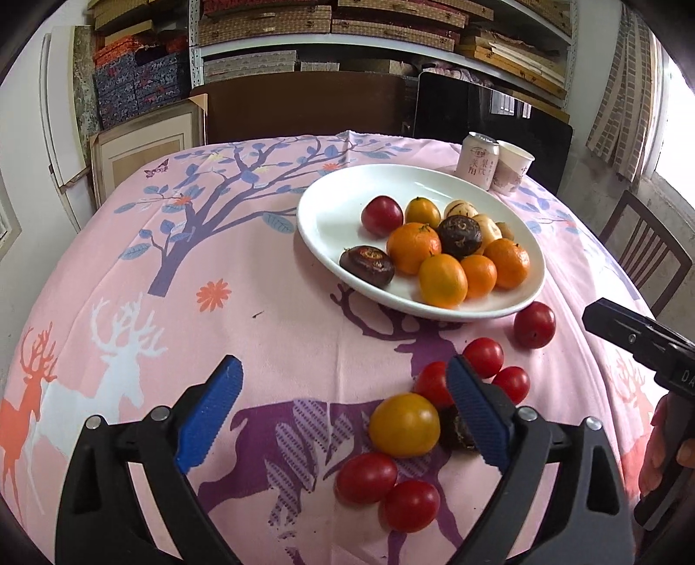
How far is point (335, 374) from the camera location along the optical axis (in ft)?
0.543

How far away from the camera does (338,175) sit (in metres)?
0.297

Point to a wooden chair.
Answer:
(643, 248)

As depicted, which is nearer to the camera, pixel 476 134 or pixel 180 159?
pixel 476 134

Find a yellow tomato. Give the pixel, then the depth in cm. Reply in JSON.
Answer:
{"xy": [404, 425], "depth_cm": 11.6}

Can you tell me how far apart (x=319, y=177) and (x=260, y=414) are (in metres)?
0.324

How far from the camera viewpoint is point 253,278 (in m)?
0.217

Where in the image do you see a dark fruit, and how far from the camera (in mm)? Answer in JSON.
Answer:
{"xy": [456, 430], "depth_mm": 122}

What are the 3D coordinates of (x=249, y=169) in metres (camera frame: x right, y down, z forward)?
(-0.150, -0.186, 0.377)

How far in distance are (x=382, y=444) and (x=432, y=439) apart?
27 millimetres

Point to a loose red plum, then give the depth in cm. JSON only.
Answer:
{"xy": [534, 325], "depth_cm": 16.8}

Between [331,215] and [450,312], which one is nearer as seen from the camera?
[450,312]

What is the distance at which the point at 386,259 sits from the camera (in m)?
0.200

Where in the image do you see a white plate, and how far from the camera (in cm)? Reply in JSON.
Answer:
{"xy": [330, 209], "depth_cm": 27.4}

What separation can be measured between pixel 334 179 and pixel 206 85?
994 mm

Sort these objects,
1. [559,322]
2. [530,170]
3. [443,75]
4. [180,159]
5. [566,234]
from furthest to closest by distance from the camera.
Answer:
1. [530,170]
2. [443,75]
3. [180,159]
4. [566,234]
5. [559,322]

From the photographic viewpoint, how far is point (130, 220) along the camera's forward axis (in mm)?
275

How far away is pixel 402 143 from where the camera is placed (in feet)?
1.631

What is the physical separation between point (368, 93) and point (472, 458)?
1159 mm

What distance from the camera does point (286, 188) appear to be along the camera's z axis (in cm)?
33.5

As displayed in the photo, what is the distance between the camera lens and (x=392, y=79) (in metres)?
0.838

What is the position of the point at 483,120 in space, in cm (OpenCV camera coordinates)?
(60.1, -71.5, 87.4)
